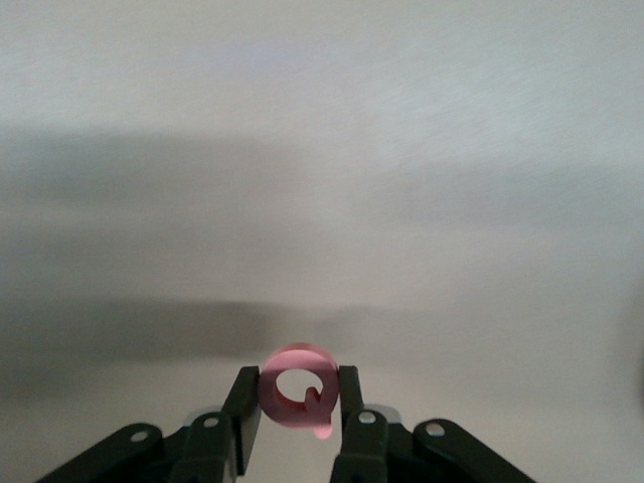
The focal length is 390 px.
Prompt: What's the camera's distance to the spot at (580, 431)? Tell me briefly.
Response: Approximately 25.2 cm.

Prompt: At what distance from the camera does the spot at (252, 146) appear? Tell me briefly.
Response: Roughly 18.7 cm.

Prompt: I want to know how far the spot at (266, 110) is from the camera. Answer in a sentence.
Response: It's 18.4 cm away.

